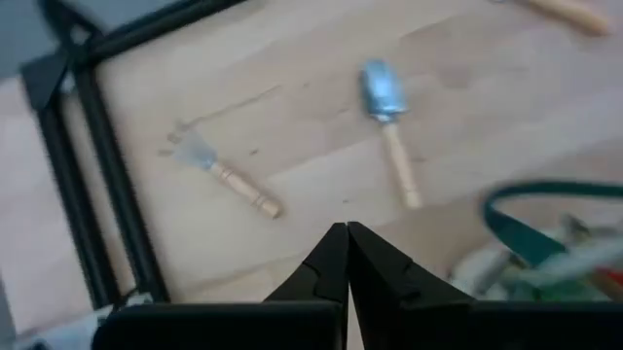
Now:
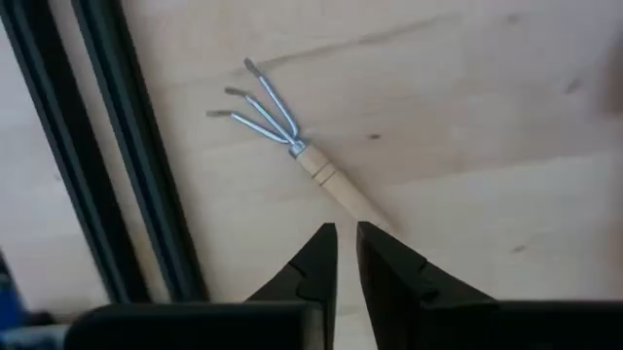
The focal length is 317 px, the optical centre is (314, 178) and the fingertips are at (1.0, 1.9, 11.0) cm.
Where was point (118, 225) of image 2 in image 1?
[99, 244]
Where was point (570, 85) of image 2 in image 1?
[341, 108]
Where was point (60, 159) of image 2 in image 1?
[64, 203]
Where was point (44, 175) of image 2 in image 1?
[50, 217]
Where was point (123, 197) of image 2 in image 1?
[104, 221]
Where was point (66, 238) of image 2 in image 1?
[61, 261]
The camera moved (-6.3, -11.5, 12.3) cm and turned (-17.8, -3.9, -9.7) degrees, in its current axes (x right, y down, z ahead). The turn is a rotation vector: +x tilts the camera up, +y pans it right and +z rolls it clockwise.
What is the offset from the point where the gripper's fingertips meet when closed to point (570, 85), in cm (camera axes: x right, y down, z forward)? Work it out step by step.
In image 1: (341, 108)
Lens distortion: small
With the camera's turn undone = (341, 108) rotated by (17.8, 3.9, 9.7) degrees = (390, 1)
Shift in x = 390 - 570 = -180 px
Pixels from centre = 390 - 314 = 76 px
Depth = (focal length * move right - pixels from centre * move ahead) / shift = (317 * (-6.3) - 76 * 12.3) / (-180) = (-1997.1 - 934.8) / (-180) = -2931.9 / (-180) = 16.3 cm
Right of the camera ≈ 13.4 cm
Down from the camera ≈ -4.9 cm
From the fingertips = (right, down, depth) - fingertips = (13.4, -4.9, 16.3) - (1.0, 1.9, 11.0) = (12.4, -6.8, 5.3) cm
Between the fingers? no
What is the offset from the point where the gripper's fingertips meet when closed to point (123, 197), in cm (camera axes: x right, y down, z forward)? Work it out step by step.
In image 1: (104, 221)
Lens distortion: small
With the camera's turn undone = (104, 221) rotated by (17.8, 3.9, 9.7) degrees = (134, 88)
Shift in y = 88 - 197 = -109 px
Pixels from centre = 88 - 178 = -90 px
Depth = (focal length * move down - pixels from centre * move ahead) / shift = (317 * (-11.5) - (-90) * 12.3) / (-109) = (-3645.5 - (-1107)) / (-109) = -2538.5 / (-109) = 23.3 cm
Right of the camera ≈ -14.2 cm
Down from the camera ≈ 1.5 cm
From the fingertips = (right, down, depth) - fingertips = (-14.2, 1.5, 23.3) - (1.0, 1.9, 11.0) = (-15.2, -0.4, 12.3) cm
Between the fingers? no
